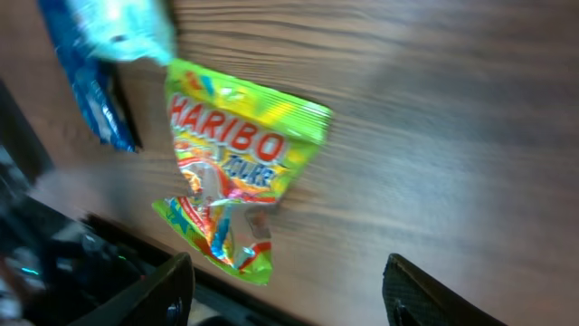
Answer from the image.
- Is the long blue packet less than 14 inches from the gripper's fingertips?
- Yes.
- Which way is the candy bag at [248, 129] from the fingertips, left or right, and how far? In inches, please.
- Left: 1.1 inches.
- how far away is the candy bag at [248, 129] from the camera in this shot
In inches, please.
- 8.4 inches.
